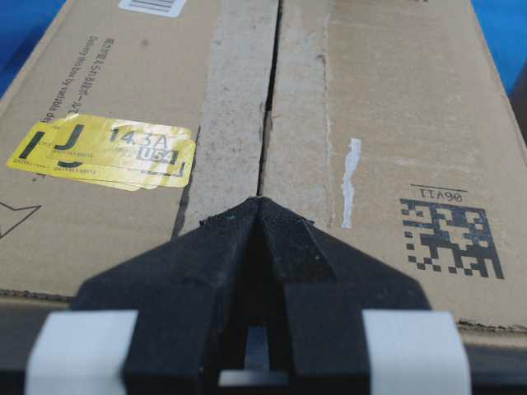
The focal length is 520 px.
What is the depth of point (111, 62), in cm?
23.3
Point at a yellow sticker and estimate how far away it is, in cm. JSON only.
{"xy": [97, 140], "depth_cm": 20.0}
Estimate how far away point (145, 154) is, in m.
0.198
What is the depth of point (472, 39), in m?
0.270
